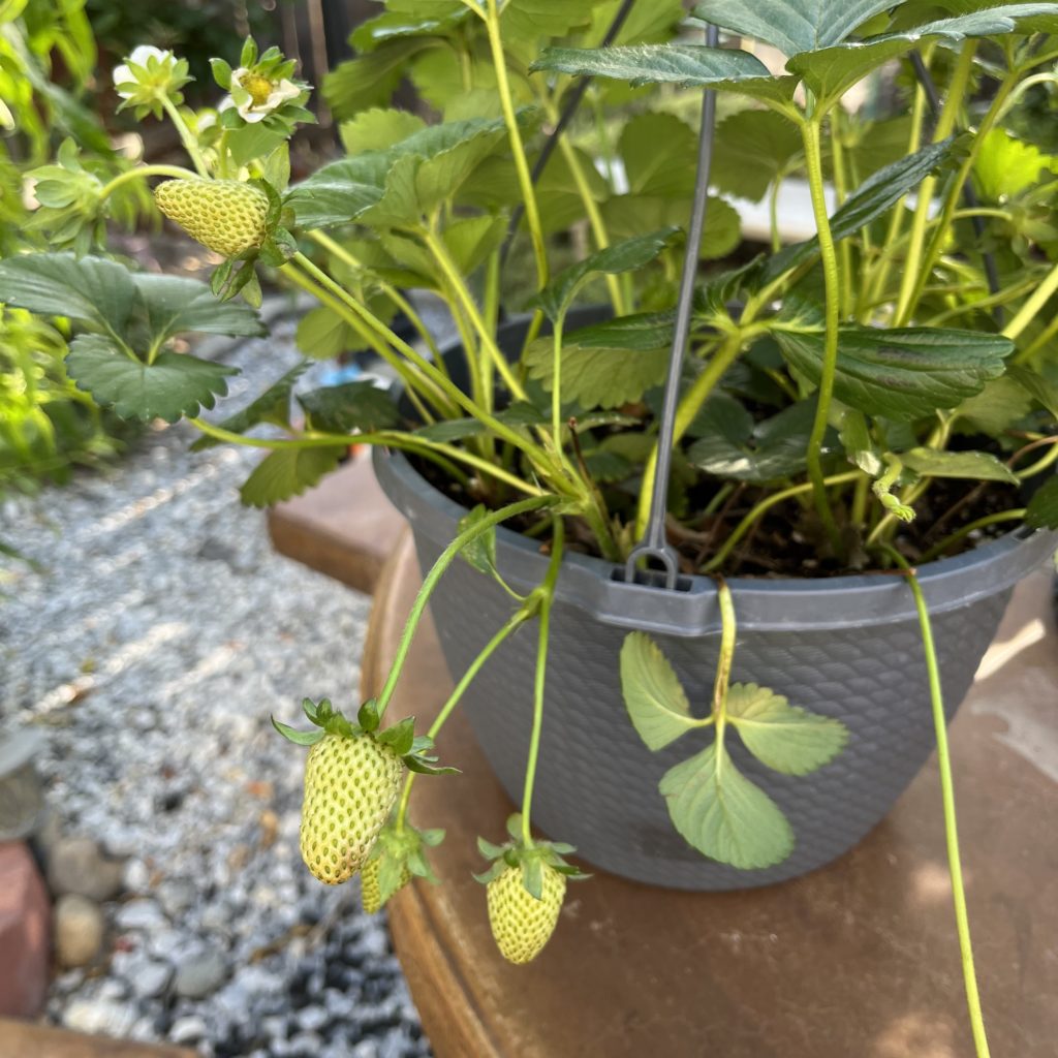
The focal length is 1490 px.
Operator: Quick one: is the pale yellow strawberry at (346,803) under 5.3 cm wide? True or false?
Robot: True.
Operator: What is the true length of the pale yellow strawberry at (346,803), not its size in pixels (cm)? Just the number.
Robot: 4
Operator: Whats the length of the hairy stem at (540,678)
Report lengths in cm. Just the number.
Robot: 11
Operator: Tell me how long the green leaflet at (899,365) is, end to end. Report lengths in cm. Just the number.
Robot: 7
